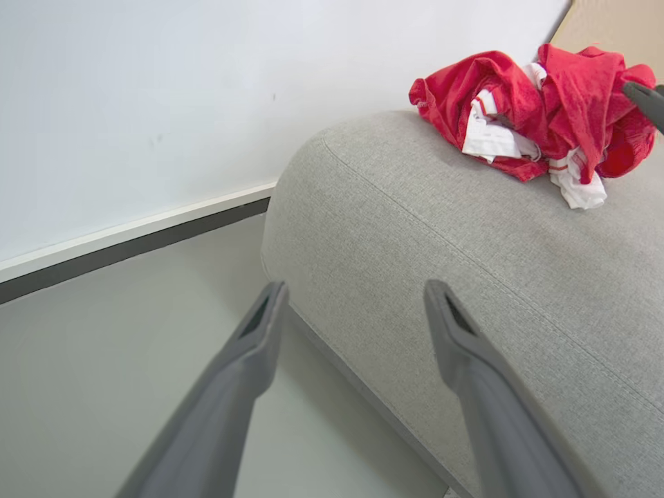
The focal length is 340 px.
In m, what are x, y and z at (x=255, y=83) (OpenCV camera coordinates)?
(-0.117, -0.252, 0.514)

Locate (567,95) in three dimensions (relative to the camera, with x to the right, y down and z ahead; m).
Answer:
(0.218, -0.142, 0.300)

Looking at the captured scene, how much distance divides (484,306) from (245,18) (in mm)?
453

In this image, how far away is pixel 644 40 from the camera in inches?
39.14

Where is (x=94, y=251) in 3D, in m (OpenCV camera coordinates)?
(-0.349, 0.004, 0.506)

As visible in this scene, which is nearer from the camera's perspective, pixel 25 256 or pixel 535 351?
pixel 535 351

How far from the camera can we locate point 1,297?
449 millimetres

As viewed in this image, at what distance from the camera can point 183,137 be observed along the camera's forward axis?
493 millimetres

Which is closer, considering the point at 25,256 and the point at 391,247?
the point at 391,247

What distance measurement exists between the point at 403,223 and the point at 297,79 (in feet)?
1.243

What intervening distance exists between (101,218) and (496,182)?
0.519 m

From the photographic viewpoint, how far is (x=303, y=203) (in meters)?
0.380

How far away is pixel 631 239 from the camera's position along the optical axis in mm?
323

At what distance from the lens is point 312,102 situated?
0.623 metres

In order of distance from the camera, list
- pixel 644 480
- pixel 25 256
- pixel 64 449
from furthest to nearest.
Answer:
pixel 25 256, pixel 64 449, pixel 644 480

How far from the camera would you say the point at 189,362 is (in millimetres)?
466

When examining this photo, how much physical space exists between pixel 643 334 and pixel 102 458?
53.4 cm

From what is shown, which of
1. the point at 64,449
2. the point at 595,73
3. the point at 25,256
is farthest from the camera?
the point at 25,256

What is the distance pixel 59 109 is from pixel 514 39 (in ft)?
4.015

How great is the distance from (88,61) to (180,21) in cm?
11.1

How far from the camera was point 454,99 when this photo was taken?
0.351m

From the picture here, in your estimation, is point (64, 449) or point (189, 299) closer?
point (64, 449)

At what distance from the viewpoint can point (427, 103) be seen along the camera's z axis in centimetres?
40.1
